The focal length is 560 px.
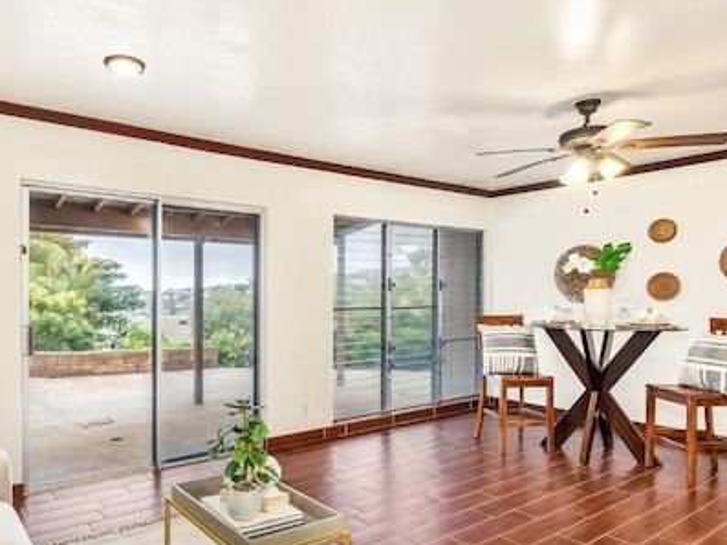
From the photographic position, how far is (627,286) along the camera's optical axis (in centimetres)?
556

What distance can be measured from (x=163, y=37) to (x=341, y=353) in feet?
11.0

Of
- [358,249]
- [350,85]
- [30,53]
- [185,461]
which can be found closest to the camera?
[30,53]

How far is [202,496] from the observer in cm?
206

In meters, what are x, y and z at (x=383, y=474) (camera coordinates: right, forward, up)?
(0.13, 3.98, -1.45)

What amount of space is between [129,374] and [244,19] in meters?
2.69

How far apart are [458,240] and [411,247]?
757mm

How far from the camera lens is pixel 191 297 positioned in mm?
4129

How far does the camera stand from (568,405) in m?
5.93

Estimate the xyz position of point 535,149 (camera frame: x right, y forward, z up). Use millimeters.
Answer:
(1287, 4627, 941)

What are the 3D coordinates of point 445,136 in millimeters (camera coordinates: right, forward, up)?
(570, 4283, 987)

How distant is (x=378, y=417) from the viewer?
530 cm

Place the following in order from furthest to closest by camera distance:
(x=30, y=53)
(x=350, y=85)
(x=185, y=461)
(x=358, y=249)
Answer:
(x=358, y=249) > (x=185, y=461) > (x=350, y=85) > (x=30, y=53)

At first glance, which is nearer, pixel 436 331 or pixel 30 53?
pixel 30 53

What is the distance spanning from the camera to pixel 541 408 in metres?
6.09

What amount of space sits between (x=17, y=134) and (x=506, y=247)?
490 centimetres

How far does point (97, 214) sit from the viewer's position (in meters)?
3.66

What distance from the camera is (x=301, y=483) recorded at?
372cm

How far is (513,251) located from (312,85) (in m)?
3.80

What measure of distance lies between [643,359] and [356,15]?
4.32 meters

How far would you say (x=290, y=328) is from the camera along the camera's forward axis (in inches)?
183

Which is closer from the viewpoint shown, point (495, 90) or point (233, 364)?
point (495, 90)

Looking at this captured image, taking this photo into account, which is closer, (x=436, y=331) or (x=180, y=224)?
(x=180, y=224)
